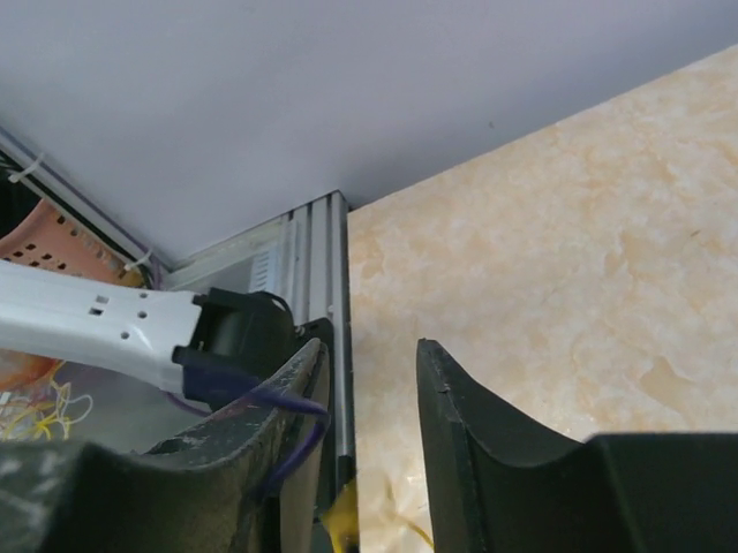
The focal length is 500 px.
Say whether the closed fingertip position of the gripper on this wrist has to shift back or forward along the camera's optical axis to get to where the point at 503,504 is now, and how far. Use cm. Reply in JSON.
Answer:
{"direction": "back", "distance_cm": 10.1}

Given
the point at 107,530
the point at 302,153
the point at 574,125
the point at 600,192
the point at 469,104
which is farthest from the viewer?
the point at 302,153

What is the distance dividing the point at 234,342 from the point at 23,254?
17.99 inches

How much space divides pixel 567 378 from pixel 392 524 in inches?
6.75

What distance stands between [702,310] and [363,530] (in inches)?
11.83

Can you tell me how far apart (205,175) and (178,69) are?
137 mm

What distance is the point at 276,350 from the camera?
37.9 cm

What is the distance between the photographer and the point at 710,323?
344 millimetres

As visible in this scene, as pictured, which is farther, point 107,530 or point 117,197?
point 117,197

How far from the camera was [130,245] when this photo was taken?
0.69m

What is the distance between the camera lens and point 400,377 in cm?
44.4

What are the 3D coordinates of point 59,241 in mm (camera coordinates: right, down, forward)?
(-403, -46, 660)

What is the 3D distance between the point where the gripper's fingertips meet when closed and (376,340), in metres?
0.34

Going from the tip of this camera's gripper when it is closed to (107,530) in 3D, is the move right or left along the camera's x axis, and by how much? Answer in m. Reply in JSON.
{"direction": "left", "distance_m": 0.020}

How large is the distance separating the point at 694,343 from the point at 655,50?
37.0 centimetres

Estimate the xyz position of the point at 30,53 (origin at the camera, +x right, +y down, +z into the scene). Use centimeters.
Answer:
(-34.5, -22.8, 51.9)

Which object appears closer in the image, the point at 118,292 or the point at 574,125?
the point at 118,292

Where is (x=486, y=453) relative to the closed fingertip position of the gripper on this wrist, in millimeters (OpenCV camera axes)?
(14, 2, -83)

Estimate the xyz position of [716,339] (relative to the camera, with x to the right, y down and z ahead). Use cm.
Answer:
(24.3, 4.4, 33.6)

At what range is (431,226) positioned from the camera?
21.42 inches

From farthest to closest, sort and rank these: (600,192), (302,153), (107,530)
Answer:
1. (302,153)
2. (600,192)
3. (107,530)

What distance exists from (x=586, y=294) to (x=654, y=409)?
0.11 m

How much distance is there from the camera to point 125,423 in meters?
0.58

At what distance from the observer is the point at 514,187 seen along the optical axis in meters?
0.52

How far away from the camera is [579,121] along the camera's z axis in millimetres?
532

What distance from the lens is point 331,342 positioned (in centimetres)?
50.3

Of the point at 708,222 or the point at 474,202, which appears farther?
the point at 474,202
